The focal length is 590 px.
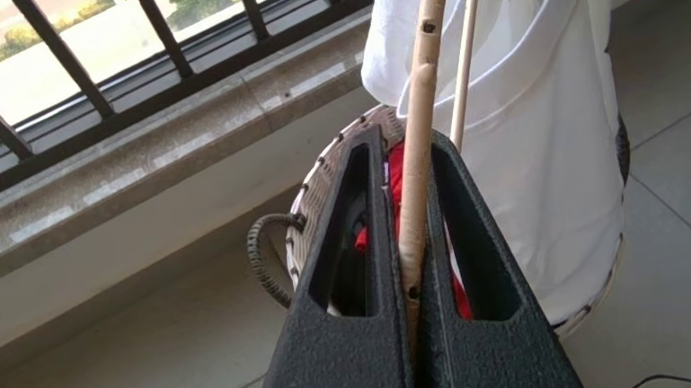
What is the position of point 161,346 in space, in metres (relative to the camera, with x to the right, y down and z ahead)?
(-0.339, 0.278, 1.077)

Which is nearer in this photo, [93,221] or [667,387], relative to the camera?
[667,387]

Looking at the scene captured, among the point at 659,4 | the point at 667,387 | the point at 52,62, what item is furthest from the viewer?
the point at 659,4

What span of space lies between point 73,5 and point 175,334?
1.953 ft

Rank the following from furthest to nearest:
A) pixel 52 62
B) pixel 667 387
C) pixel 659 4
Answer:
1. pixel 659 4
2. pixel 52 62
3. pixel 667 387

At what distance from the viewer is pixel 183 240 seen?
1.06 m

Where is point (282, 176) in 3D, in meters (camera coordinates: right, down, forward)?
(-0.116, -0.033, 1.062)

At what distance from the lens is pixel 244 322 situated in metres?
1.07

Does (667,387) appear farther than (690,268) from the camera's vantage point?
No

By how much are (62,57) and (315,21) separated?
15.53 inches

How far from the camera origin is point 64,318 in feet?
3.50

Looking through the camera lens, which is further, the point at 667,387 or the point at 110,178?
the point at 110,178

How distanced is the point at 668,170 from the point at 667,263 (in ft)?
0.64

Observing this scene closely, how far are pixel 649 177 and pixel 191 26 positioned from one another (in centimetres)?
87.8

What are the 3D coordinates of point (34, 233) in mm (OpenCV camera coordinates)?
(-471, 58, 880)

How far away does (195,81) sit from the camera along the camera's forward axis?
0.95 m

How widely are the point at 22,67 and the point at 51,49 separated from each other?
7.6 cm

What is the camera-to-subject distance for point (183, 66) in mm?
925

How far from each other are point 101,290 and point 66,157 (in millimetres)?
258

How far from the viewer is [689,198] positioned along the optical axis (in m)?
1.06

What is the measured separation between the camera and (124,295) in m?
1.10

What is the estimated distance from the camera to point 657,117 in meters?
1.15

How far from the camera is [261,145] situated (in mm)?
972
